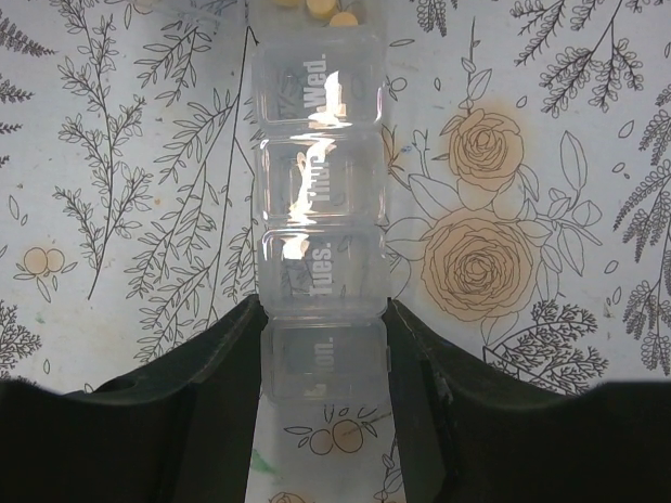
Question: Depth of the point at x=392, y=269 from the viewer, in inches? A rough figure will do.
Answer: 6

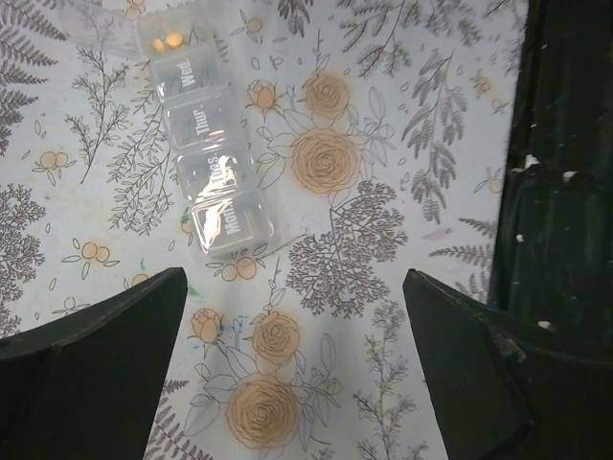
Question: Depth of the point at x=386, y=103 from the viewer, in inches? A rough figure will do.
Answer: 9

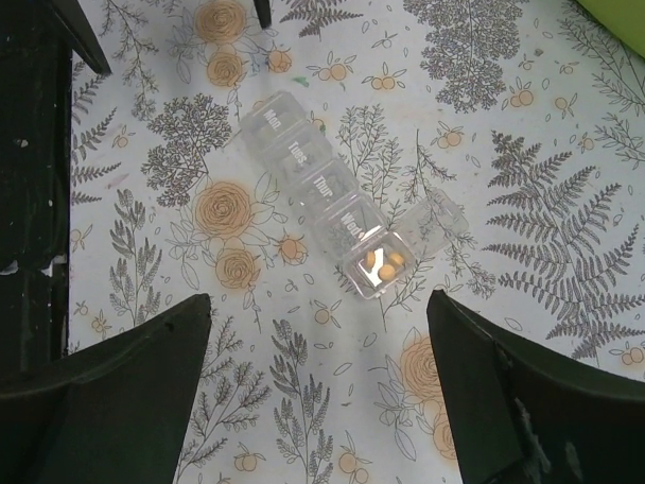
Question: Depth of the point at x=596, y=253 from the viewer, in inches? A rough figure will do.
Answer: 10

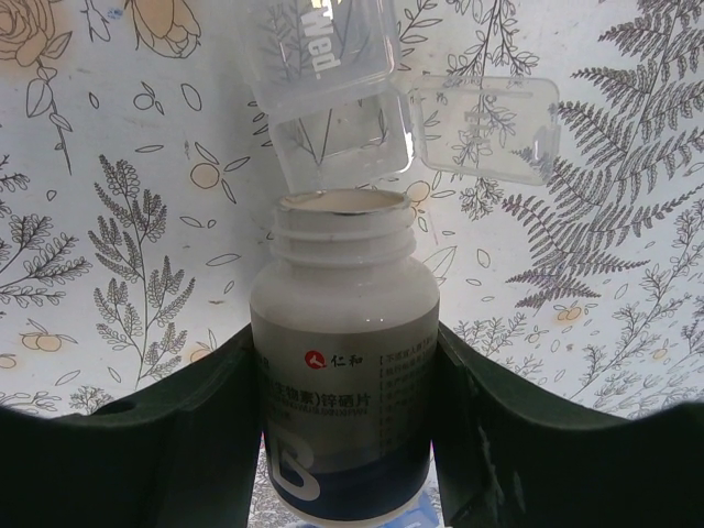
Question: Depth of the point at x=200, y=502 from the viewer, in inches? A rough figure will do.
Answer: 3

